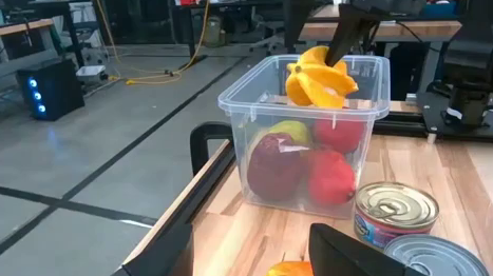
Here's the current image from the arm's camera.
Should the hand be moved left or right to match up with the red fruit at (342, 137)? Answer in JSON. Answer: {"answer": "right"}
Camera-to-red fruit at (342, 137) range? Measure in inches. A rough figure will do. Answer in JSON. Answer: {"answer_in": 14}
